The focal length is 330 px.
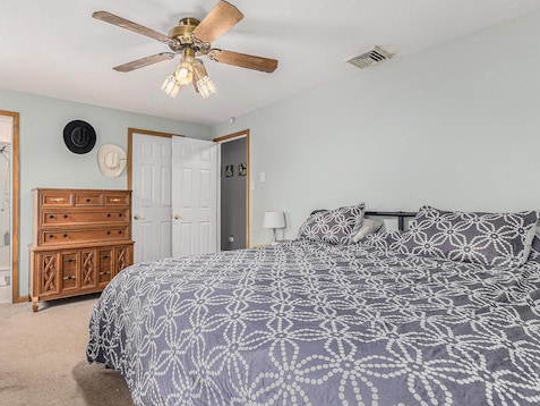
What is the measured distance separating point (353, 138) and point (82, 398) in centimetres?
305

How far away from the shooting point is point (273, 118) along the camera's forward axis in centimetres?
420

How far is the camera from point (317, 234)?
304cm

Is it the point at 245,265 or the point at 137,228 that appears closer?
the point at 245,265

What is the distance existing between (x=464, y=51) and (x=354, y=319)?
246cm

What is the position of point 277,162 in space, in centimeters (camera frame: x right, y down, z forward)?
(8, -50, 413)

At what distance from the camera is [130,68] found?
2.35 meters

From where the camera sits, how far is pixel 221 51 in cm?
221

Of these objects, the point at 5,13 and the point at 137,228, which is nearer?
the point at 5,13

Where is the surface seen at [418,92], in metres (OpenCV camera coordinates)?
(1.24, -0.94, 2.92)

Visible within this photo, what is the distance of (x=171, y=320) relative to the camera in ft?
4.41

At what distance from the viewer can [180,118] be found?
4.77 m

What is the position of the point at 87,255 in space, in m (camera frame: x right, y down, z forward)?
(-2.06, 0.59, 3.49)

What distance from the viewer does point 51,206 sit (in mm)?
3304

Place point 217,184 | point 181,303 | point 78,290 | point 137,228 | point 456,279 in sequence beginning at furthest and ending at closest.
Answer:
point 217,184 > point 137,228 > point 78,290 > point 456,279 > point 181,303

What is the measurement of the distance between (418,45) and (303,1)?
1201mm

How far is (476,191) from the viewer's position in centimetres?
260

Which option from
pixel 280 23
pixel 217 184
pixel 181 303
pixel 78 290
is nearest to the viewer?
pixel 181 303

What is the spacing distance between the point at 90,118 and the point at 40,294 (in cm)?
219

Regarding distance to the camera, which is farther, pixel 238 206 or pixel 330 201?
pixel 238 206

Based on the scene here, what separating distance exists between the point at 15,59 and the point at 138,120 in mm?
1799

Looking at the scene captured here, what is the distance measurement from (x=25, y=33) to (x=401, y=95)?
3078mm

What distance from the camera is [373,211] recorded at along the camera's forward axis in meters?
3.17
